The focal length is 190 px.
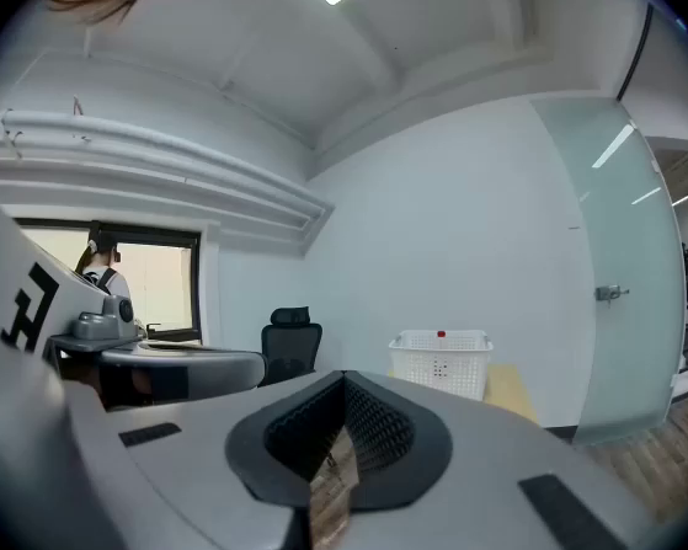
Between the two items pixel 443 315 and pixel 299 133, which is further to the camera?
pixel 299 133

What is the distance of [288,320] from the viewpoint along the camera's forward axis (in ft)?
4.85

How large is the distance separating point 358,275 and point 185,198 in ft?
5.22

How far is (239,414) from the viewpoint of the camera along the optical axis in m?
0.06

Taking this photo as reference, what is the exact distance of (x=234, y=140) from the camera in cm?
143.5

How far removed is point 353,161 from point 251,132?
1141 millimetres

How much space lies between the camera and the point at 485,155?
3.297ft

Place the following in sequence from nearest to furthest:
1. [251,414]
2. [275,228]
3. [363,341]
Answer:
1. [251,414]
2. [363,341]
3. [275,228]

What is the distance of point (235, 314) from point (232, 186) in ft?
3.37

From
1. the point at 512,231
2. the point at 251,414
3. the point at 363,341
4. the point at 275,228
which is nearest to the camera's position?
the point at 251,414

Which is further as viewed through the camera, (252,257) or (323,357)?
(323,357)

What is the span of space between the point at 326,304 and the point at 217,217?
1279 mm

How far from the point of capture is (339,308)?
1.74 meters

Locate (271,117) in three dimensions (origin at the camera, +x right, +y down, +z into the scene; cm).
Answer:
(-84.5, -181.1, 169.6)

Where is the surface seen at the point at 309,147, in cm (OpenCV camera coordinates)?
(-46.3, -169.3, 216.7)

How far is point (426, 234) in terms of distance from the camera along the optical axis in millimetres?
1283

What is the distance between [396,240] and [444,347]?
0.90 m

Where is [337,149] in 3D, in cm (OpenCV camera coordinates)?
(-7.9, -147.9, 195.2)

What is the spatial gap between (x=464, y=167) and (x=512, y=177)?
0.35m

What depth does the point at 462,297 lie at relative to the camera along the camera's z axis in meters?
1.12

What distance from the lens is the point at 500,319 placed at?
96.7 centimetres

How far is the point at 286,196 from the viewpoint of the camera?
61.37 inches

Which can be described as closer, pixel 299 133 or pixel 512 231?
pixel 512 231
